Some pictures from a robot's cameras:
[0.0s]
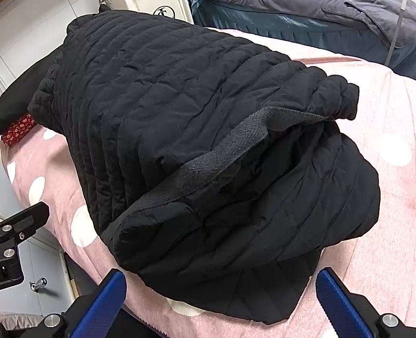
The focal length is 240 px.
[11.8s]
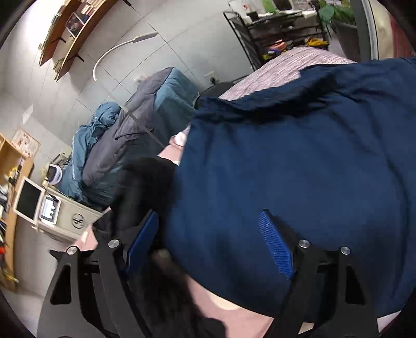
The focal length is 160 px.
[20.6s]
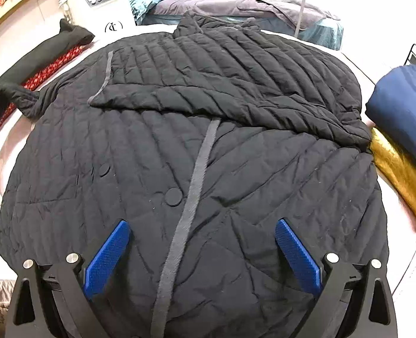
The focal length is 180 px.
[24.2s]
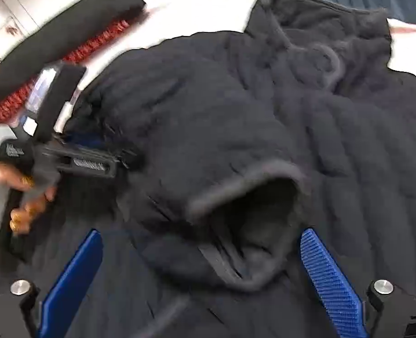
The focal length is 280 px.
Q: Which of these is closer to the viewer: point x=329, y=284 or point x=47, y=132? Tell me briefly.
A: The closer one is point x=329, y=284.
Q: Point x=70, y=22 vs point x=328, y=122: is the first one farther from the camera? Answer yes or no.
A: Yes.
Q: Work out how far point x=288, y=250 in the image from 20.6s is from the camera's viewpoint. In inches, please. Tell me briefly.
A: Roughly 3.7 inches.
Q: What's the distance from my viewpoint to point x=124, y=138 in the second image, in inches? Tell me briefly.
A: Estimated at 30.7 inches.
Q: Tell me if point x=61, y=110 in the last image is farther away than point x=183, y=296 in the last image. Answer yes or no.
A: Yes.
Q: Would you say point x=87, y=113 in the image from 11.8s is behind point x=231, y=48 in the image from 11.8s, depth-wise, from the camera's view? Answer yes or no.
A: Yes.
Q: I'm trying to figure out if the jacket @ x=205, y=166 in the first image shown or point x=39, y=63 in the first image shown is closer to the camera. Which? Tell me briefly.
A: The jacket @ x=205, y=166 in the first image shown is closest.
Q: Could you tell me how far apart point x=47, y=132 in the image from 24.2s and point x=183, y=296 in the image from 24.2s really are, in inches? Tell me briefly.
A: It comes to 7.5 inches.
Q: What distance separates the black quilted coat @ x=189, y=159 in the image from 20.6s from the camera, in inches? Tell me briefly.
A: Maybe 6.3 inches.
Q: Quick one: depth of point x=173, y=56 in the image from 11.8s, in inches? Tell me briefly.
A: It's roughly 39.6 inches from the lens.
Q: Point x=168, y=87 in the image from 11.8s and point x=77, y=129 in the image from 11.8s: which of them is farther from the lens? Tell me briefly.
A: Point x=77, y=129 in the image from 11.8s, by depth.
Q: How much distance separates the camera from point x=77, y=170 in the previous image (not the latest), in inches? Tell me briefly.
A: 6.4 inches.
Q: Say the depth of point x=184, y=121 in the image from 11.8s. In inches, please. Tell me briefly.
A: Around 35.1 inches.
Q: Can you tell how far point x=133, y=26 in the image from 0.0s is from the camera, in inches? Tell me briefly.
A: It's roughly 8.9 inches from the lens.
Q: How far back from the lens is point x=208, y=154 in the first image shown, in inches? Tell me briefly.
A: It's about 5.6 inches away.
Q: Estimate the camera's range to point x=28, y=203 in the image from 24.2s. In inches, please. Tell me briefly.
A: Roughly 10.2 inches.
